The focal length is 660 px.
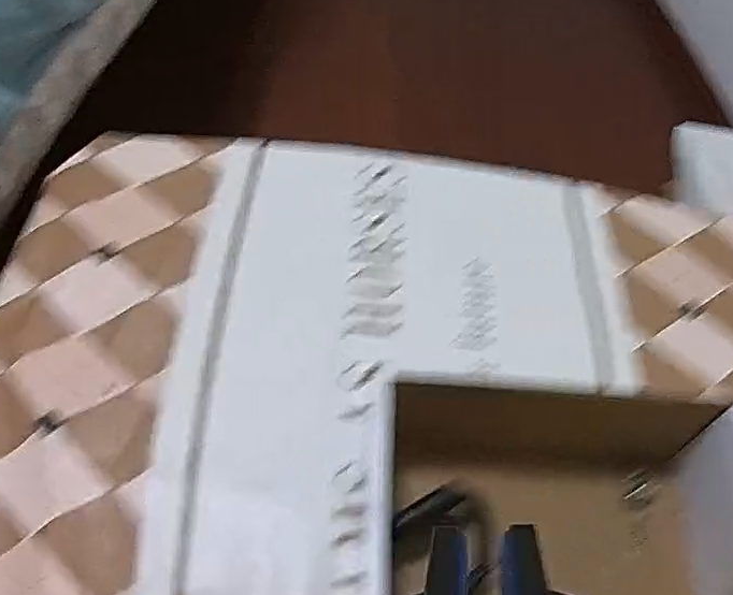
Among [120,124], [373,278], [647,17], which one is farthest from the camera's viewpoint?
[647,17]

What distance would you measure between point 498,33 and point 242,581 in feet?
4.85

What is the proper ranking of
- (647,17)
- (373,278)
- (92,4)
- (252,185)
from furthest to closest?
(647,17), (92,4), (252,185), (373,278)

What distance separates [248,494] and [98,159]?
0.28m

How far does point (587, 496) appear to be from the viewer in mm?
319

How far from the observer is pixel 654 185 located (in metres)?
1.21

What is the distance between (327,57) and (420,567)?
4.023 feet

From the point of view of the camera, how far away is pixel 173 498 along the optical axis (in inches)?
11.98

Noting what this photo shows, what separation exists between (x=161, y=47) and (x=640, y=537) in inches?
53.18

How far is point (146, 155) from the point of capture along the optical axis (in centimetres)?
45.0

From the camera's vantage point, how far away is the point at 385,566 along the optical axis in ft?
0.75

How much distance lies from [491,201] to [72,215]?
0.29m

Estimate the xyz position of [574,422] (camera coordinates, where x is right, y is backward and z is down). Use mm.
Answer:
(99, -301, 60)

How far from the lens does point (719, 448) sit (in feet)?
0.95

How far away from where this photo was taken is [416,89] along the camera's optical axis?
51.04 inches

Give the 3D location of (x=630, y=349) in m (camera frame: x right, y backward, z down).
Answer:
(0.162, -0.384, 0.031)

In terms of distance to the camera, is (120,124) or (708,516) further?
(120,124)

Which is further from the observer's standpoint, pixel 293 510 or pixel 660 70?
pixel 660 70

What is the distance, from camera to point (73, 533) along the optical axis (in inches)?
11.25

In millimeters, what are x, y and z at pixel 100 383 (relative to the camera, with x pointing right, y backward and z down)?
(-146, -338, 43)

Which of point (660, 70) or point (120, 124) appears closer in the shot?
point (120, 124)

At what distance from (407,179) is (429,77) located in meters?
0.96

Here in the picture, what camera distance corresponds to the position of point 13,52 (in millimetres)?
434
